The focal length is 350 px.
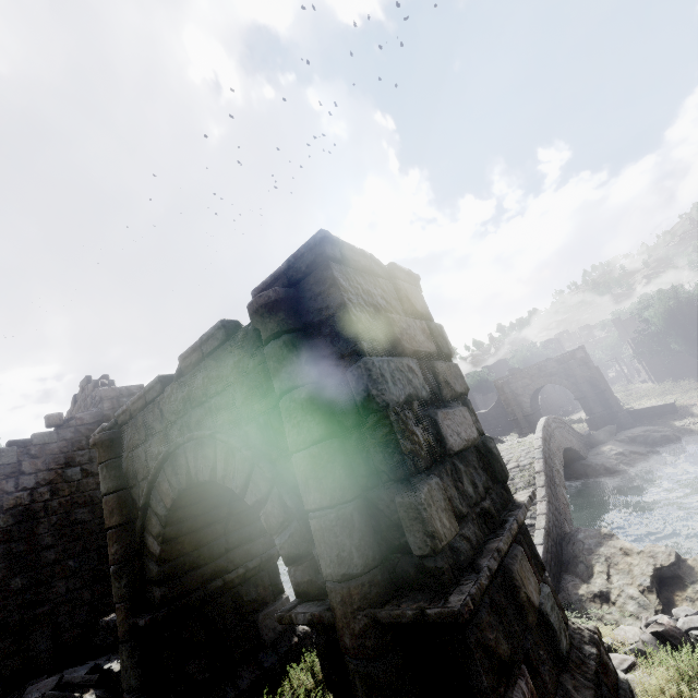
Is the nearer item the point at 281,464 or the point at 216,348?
the point at 281,464

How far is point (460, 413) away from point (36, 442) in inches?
474

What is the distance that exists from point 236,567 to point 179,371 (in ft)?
14.1

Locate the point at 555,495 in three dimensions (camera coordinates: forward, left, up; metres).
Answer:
(13.12, -7.77, -5.52)

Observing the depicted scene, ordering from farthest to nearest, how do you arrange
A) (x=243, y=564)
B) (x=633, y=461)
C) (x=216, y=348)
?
(x=633, y=461) → (x=243, y=564) → (x=216, y=348)

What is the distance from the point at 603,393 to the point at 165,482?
102 feet

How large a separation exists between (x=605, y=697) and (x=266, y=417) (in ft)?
16.3

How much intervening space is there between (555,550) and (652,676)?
690cm

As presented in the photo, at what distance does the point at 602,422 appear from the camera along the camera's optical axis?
26.8 meters

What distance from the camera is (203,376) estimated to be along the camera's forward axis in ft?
17.7

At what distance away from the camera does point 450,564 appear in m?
3.18

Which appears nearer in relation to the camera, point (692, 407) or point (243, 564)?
point (243, 564)

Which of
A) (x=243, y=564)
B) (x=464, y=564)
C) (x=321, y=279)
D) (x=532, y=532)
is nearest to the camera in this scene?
(x=464, y=564)

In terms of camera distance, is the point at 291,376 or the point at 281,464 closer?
the point at 291,376

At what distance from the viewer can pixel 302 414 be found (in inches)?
147

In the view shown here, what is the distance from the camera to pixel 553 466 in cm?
1442

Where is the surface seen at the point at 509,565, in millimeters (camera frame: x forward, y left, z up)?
(3873, -1785, -2402)

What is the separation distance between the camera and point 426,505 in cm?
320

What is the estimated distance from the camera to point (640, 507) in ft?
54.6

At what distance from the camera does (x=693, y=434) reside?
21.3 m

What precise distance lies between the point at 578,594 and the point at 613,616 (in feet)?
2.81

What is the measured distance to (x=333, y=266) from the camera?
156 inches

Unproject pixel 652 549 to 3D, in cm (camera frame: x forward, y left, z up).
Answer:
(898, -781, -515)
